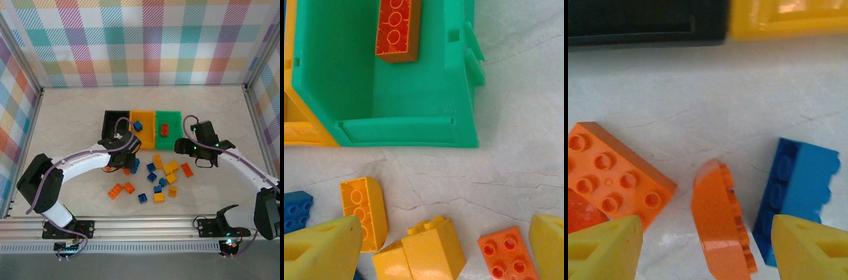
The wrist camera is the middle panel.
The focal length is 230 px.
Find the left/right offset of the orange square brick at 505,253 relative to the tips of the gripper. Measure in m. Right 0.046 m.
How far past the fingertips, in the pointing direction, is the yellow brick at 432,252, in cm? 4.4 cm.
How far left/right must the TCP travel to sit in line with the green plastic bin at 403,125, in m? Left 0.029 m.
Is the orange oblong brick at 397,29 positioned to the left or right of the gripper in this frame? Left.
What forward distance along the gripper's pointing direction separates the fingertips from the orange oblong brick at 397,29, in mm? 151 mm.
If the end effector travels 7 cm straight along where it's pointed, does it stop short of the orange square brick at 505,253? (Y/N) N.
